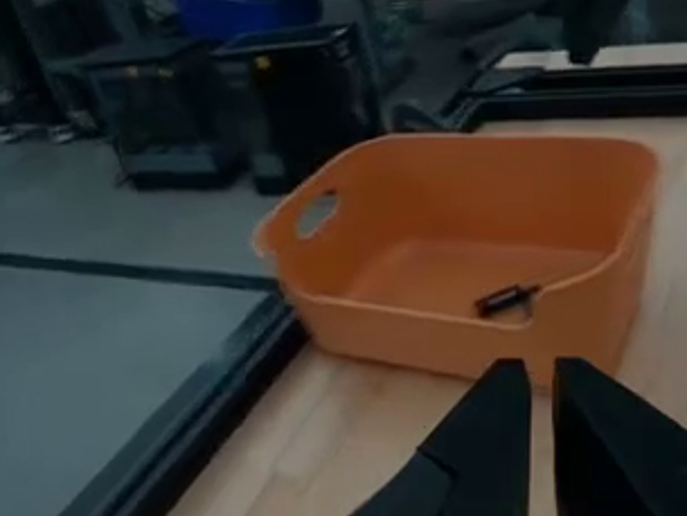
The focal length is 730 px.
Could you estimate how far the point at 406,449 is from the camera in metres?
0.352

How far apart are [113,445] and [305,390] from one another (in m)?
1.474

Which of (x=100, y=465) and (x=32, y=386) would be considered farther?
(x=32, y=386)

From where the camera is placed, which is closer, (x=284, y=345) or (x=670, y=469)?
(x=670, y=469)

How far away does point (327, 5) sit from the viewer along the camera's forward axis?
3.673 m

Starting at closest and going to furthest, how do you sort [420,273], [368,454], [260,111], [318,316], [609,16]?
[609,16] → [368,454] → [318,316] → [420,273] → [260,111]

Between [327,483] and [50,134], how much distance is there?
4.054 m

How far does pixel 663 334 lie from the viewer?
36.3 centimetres

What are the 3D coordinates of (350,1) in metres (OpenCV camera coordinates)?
(0.041, -1.153, 3.321)

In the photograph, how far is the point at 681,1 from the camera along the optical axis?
125.32 inches

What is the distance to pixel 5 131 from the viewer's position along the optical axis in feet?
14.034

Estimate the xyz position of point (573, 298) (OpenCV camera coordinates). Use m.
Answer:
(0.100, 0.018, 0.307)

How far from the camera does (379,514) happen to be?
0.206 feet

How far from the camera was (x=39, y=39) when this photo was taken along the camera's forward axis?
369.3 centimetres

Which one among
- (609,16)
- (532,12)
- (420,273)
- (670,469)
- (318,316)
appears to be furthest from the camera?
(532,12)

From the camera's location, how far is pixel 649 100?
581 mm

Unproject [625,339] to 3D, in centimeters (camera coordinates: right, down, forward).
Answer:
(14.6, 4.2, 36.1)

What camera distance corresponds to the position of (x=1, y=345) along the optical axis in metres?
2.295

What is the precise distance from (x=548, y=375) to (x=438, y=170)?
0.176 meters

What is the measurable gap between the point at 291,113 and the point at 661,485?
8.349 feet

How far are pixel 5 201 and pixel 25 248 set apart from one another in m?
0.592

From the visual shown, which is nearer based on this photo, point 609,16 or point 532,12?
point 609,16

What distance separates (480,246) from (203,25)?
10.684 ft
